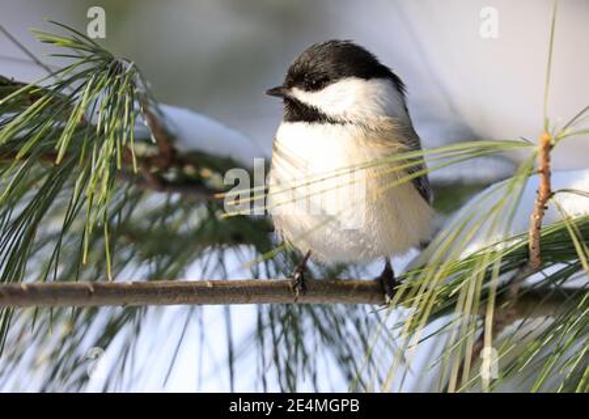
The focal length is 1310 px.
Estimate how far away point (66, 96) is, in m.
0.31
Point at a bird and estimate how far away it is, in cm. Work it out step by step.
Pixel: (347, 163)
Opposite edges: (331, 42), (386, 301)
Size in the image = sqrt((386 - 331)^2 + (301 - 42)^2) = 265 px
Physical size ≈ 7.8 cm
Depth = focal length * physical size / size in the image = 1310 * 7.8 / 265 = 38.6 cm
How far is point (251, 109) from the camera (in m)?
0.49
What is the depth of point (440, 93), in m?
0.46
